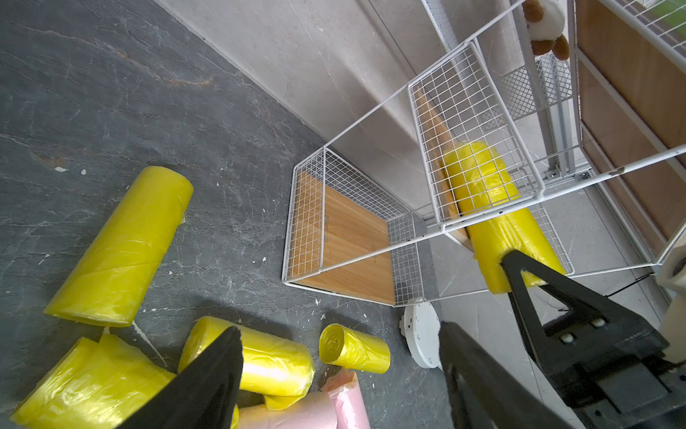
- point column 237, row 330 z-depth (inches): 4
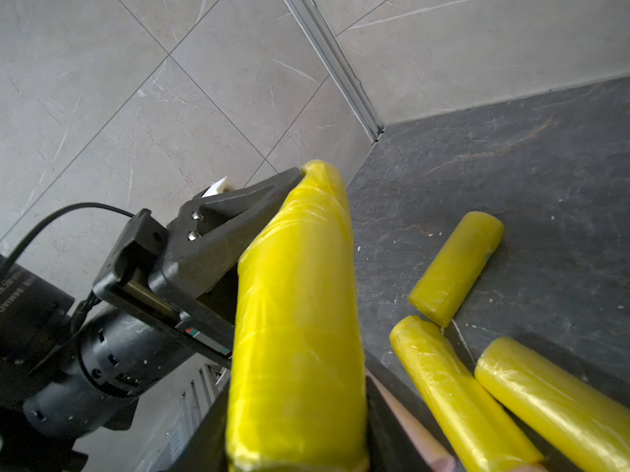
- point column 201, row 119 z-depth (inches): 21
